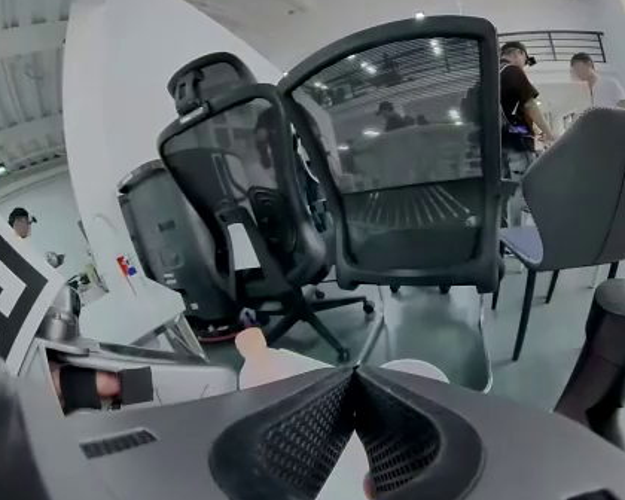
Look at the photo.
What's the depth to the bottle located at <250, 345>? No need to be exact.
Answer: 24 centimetres
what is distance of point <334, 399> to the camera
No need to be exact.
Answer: 8 centimetres
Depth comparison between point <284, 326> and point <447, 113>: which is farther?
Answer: point <284, 326>
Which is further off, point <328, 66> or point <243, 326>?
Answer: point <243, 326>
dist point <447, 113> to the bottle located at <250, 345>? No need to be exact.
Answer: 51 centimetres
